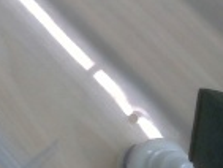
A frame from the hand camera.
Q1. Estimate the camera's range to point x=56, y=89. [millimeters]
A1. 235

Q2. distance camera point x=97, y=110
[millimeters]
A2. 237

Q3. For this image, is point x=29, y=116 less than 120 millimeters away from the camera? Write 1 for yes and 0 for no.
A3. 0

